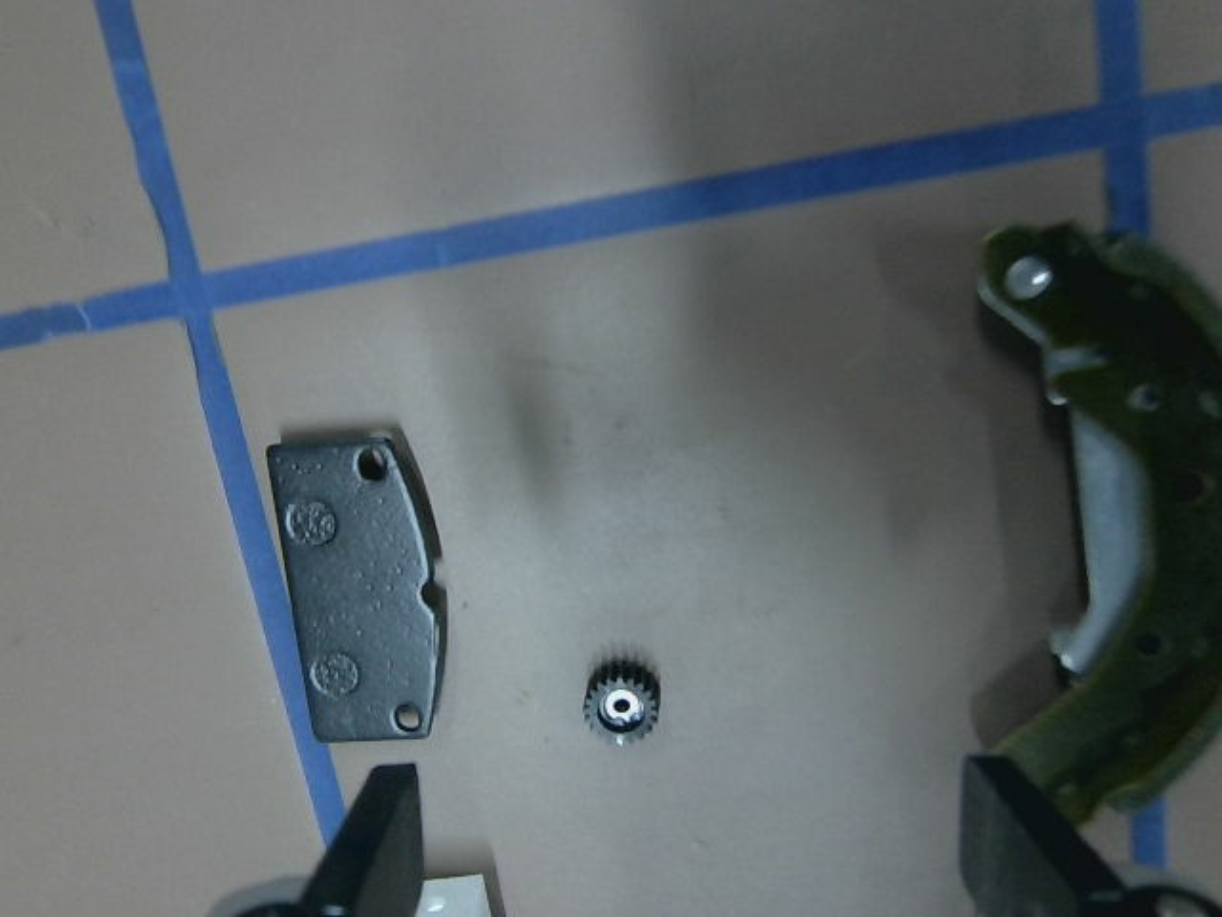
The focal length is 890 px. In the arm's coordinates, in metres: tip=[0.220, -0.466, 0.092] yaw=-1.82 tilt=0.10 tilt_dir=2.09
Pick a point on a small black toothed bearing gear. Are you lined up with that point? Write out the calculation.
Small black toothed bearing gear: pixel (621, 692)
Going straight down, the gripper lands at: (685, 606)
Offset right in the image: about -0.019 m
Offset up in the image: about -0.023 m
Image right, in the arm's axes = (cos(yaw), sin(yaw)) = (cos(-1.82), sin(-1.82)) = (-0.247, -0.969)
Image up, in the arm's axes = (-sin(yaw), cos(yaw)) = (0.969, -0.247)
Move = offset right * image right + offset up * image up = -0.019 * (-0.247, -0.969) + (-0.023) * (0.969, -0.247) = (-0.018, 0.024) m
Target = tip + move = (0.220, -0.466) + (-0.018, 0.024) = (0.202, -0.442) m
Distance to move = sqrt((-0.018)^2 + 0.024^2) = 0.030 m
Lined up (within 0.02 m)? 0.030 >= 0.02, so no
